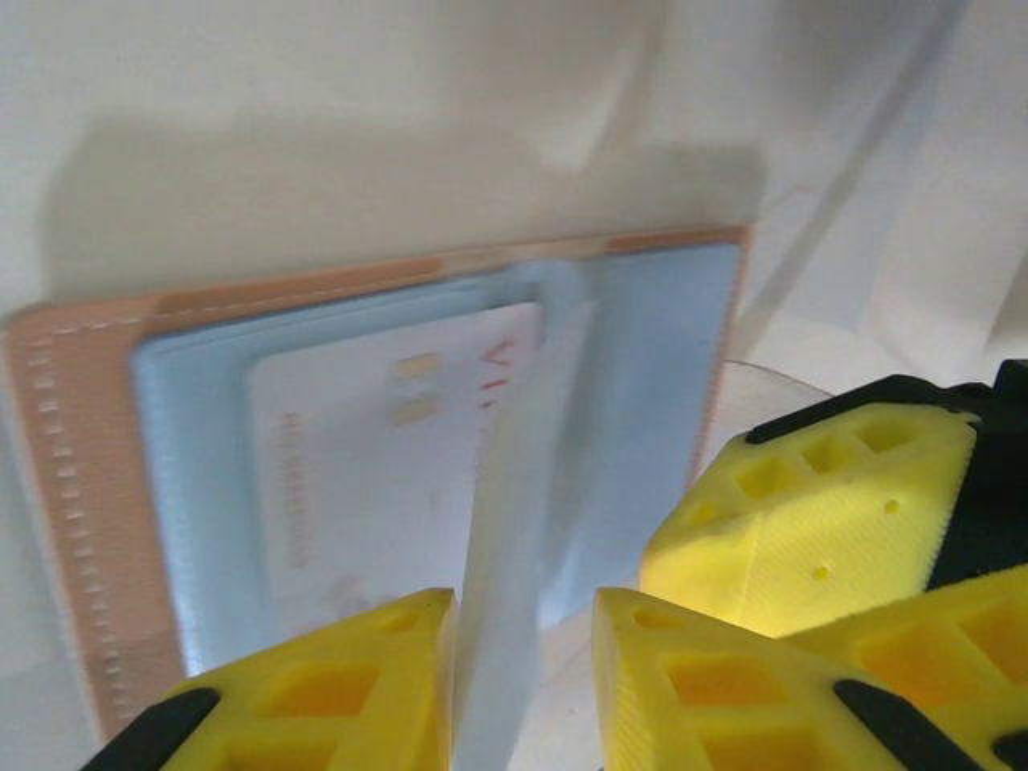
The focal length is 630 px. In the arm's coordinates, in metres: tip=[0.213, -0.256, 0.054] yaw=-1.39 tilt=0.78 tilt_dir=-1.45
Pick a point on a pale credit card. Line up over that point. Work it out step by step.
Pale credit card: at (370, 424)
Going straight down, the gripper lands at: (399, 521)
Error right in the picture: about -0.003 m
Error up in the picture: about 0.022 m
Picture right, in the arm's axes = (cos(yaw), sin(yaw)) = (cos(-1.39), sin(-1.39)) = (0.180, -0.984)
Picture up, in the arm's axes = (-sin(yaw), cos(yaw)) = (0.984, 0.180)
Move = error right * picture right + error up * picture up = -0.003 * (0.180, -0.984) + 0.022 * (0.984, 0.180) = (0.021, 0.007) m
New position = tip + move = (0.213, -0.256) + (0.021, 0.007) = (0.234, -0.249) m
Length of the move = sqrt(0.021^2 + 0.007^2) = 0.022 m
Lined up to begin with (within 0.02 m)? 0.022 >= 0.02, so no
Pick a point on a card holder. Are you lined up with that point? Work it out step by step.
Card holder: at (662, 288)
Going straight down, the gripper lands at: (399, 521)
Error right in the picture: about 0.076 m
Error up in the picture: about 0.024 m
Picture right, in the arm's axes = (cos(yaw), sin(yaw)) = (cos(-1.39), sin(-1.39)) = (0.180, -0.984)
Picture up, in the arm's axes = (-sin(yaw), cos(yaw)) = (0.984, 0.180)
Move = error right * picture right + error up * picture up = 0.076 * (0.180, -0.984) + 0.024 * (0.984, 0.180) = (0.037, -0.070) m
New position = tip + move = (0.213, -0.256) + (0.037, -0.070) = (0.250, -0.326) m
Length of the move = sqrt(0.037^2 + (-0.070)^2) = 0.079 m
Lined up (within 0.02 m)? 0.079 >= 0.02, so no
